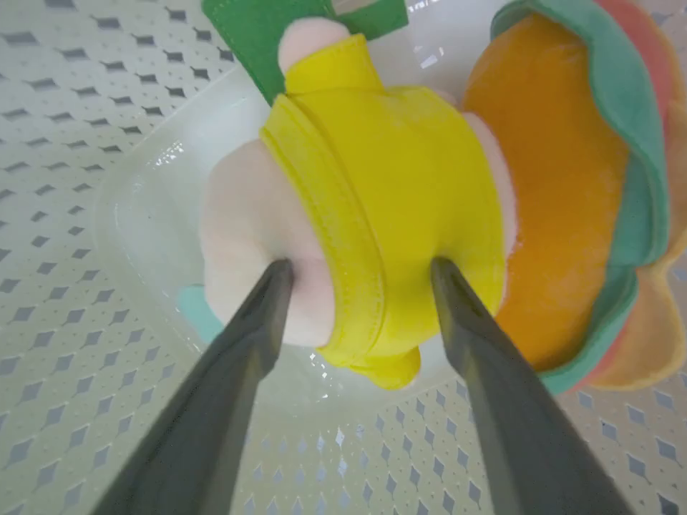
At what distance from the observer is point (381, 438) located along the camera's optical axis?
0.199 metres

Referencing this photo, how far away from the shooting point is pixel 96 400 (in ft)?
0.516

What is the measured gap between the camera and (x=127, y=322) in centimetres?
18.3

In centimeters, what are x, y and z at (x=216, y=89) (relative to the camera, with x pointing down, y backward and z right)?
(-7.7, -16.2, -5.8)

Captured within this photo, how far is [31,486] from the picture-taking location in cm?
12.6

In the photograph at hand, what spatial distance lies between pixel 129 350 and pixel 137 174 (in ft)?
0.284

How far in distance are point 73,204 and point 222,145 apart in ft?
0.232

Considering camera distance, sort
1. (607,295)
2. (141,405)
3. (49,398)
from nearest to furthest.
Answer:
(607,295), (49,398), (141,405)

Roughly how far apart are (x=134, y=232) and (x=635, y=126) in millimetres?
213

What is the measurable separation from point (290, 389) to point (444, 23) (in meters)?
0.212

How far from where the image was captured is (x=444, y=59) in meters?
0.152

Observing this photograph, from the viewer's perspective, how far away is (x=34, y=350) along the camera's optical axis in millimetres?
143

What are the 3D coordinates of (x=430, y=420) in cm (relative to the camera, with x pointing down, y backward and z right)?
(9.0, -19.2, 4.7)

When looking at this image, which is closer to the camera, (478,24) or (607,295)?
(607,295)

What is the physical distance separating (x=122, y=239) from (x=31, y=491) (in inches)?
4.36

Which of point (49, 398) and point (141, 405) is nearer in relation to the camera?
point (49, 398)

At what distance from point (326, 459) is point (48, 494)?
124mm

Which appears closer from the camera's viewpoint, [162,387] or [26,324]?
[26,324]

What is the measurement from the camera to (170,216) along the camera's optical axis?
18.8 centimetres

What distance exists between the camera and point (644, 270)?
0.092 metres

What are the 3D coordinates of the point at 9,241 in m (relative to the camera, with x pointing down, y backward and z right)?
(-0.006, -0.141, -0.130)

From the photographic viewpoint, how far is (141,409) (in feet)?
0.566

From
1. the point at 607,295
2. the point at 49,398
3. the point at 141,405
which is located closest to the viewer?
the point at 607,295
